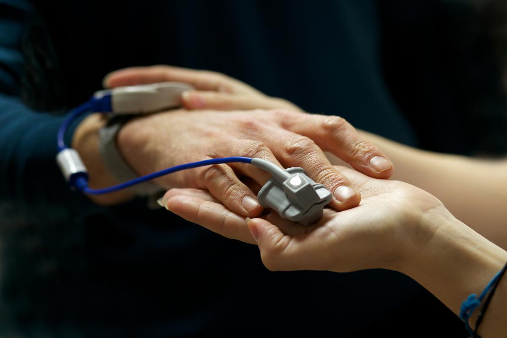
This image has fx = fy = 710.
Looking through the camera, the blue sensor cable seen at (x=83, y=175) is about 17 in away.
